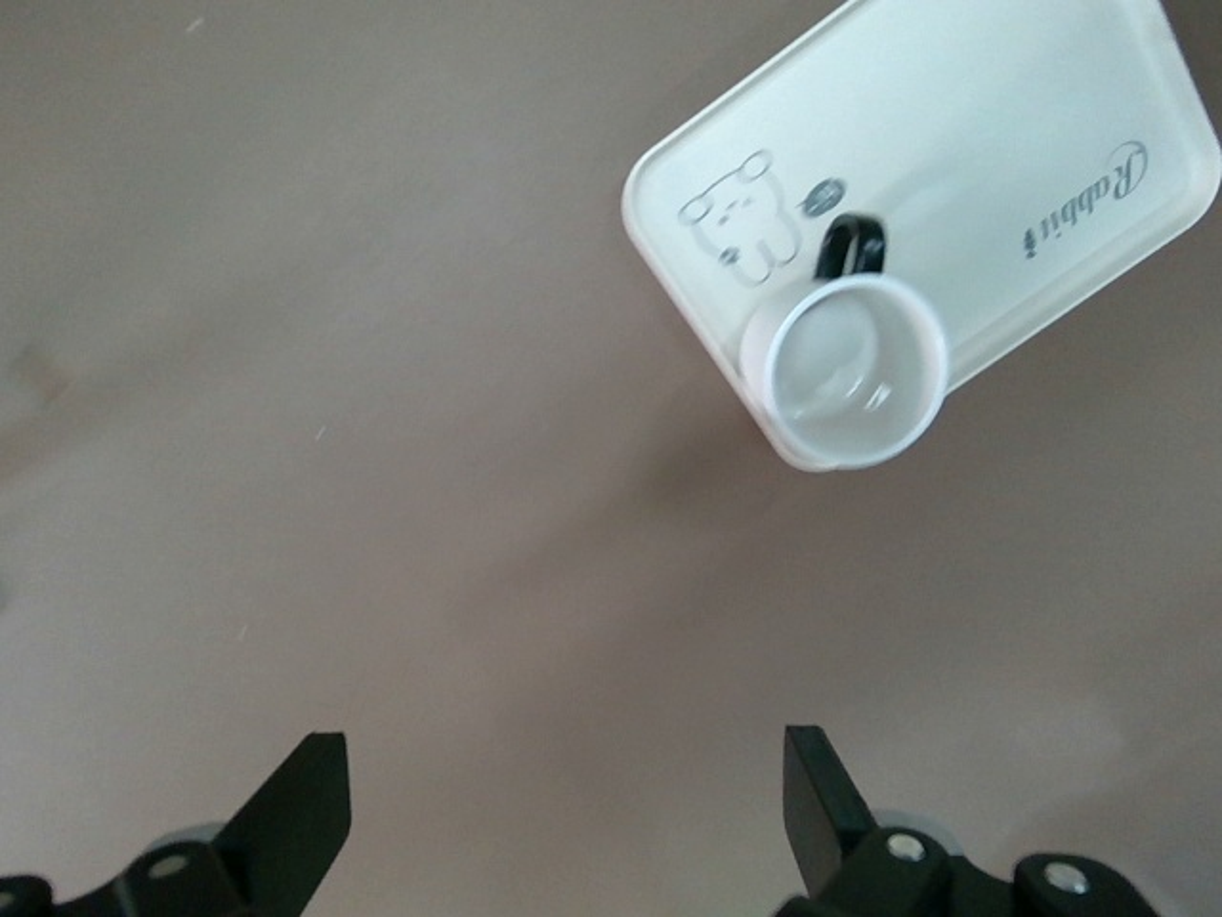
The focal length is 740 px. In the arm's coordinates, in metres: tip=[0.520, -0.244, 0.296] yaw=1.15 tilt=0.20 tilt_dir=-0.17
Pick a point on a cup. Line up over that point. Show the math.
Cup: at (846, 363)
Spot straight below the gripper: (575, 432)
Error right in the picture ≈ 0.167 m
Error up in the picture ≈ 0.039 m
Picture right, in the arm's axes = (cos(yaw), sin(yaw)) = (cos(1.15), sin(1.15)) = (0.408, 0.913)
Picture up, in the arm's axes = (-sin(yaw), cos(yaw)) = (-0.913, 0.408)
Move = error right × picture right + error up × picture up = 0.167 × (0.408, 0.913) + 0.039 × (-0.913, 0.408) = (0.033, 0.168) m
Target = tip + move = (0.520, -0.244) + (0.033, 0.168) = (0.553, -0.076) m
Length of the move = √(0.033² + 0.168²) = 0.171 m
Lined up before moving (within 0.02 m)? 0.171 ≥ 0.02, so no
